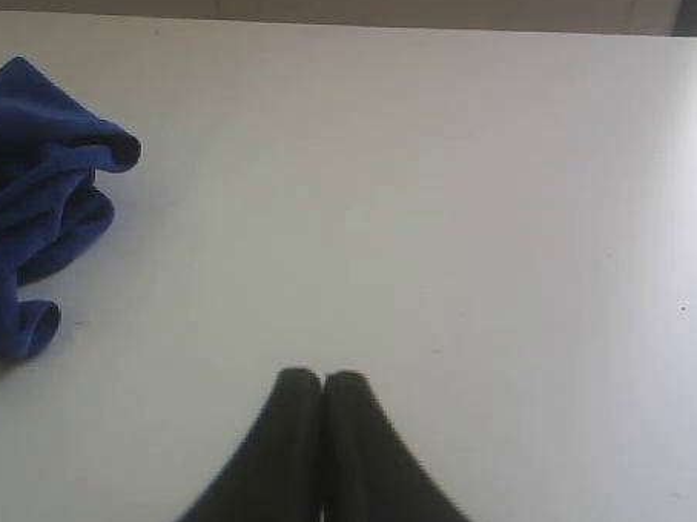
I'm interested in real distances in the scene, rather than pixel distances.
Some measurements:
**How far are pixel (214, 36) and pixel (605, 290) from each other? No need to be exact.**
It comes to 44 cm.

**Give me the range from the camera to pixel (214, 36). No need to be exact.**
Somewhere near 69 cm.

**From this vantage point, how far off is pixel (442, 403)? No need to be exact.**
34 cm.

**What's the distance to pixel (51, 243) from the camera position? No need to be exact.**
Roughly 40 cm.

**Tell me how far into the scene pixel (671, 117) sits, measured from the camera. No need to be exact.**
I'd say 56 cm.

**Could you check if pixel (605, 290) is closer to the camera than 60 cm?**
yes

